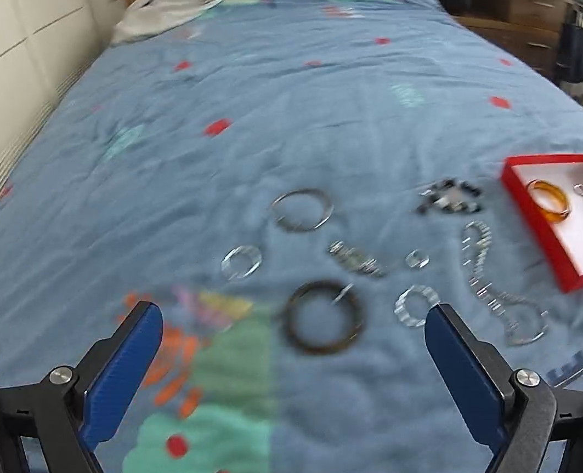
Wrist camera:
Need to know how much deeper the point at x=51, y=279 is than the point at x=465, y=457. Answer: 0.15 m.
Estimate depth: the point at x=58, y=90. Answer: 1.16 m.
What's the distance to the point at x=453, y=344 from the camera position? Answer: 0.09 m.
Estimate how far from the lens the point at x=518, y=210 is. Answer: 0.36 m.
